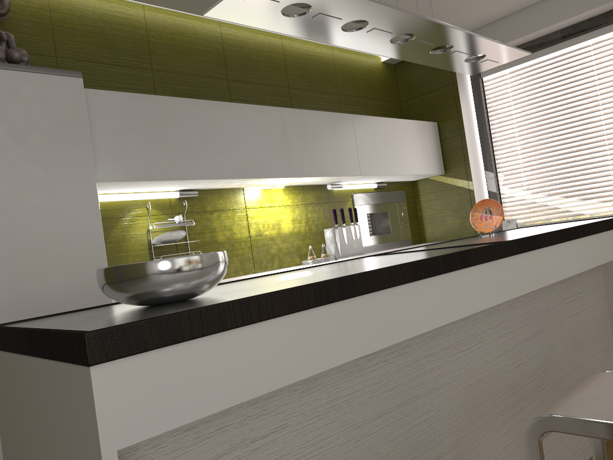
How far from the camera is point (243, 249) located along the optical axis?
330cm

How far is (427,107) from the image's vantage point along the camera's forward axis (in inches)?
175

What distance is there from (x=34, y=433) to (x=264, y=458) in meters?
0.52

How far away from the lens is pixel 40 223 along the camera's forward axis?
208 cm

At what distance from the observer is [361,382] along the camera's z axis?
155 centimetres

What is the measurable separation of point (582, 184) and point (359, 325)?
3184 millimetres

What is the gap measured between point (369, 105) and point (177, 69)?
175 centimetres

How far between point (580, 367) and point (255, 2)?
227cm

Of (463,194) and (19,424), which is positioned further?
(463,194)

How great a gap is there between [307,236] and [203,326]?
2.72m

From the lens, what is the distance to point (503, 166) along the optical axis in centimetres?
422

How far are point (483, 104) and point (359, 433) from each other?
3.41 metres

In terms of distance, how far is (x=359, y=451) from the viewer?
151cm

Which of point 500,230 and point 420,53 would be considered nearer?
point 420,53

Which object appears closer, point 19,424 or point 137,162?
point 19,424

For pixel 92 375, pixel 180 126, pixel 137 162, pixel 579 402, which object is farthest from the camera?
pixel 180 126

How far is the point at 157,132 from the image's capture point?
2.62 meters

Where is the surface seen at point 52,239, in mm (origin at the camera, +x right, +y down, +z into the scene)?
(-1005, 39, 2104)

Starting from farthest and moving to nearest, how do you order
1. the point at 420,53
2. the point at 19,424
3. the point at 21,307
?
the point at 420,53, the point at 21,307, the point at 19,424

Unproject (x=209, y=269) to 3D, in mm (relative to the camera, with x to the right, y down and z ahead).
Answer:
(-222, 90, 1219)

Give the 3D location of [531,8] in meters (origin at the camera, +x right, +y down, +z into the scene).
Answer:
(1.60, -1.58, 3.77)

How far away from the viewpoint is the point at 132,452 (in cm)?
107

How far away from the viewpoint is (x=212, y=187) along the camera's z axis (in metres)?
3.13
